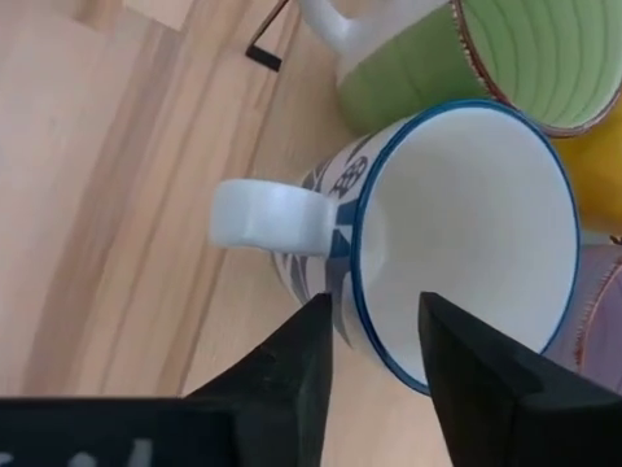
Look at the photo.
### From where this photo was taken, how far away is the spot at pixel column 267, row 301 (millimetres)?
358 mm.

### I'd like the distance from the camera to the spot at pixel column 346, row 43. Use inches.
7.0 in.

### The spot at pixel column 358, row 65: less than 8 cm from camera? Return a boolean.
False

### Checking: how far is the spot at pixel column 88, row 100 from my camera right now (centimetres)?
30.4 cm.

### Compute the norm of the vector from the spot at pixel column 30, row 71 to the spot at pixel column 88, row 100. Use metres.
0.036 m.

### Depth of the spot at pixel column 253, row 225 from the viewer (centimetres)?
10.3 cm.

